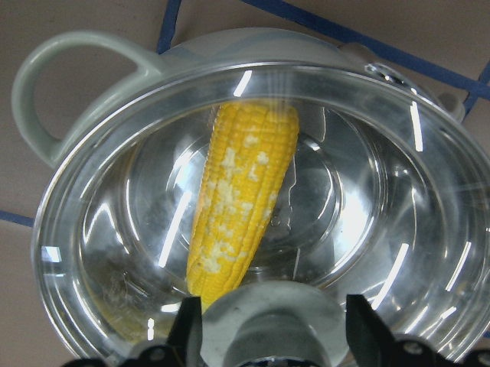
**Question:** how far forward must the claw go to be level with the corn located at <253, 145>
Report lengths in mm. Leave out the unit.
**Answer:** 43

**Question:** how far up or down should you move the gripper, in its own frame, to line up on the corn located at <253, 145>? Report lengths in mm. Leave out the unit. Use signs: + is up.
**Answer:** 76

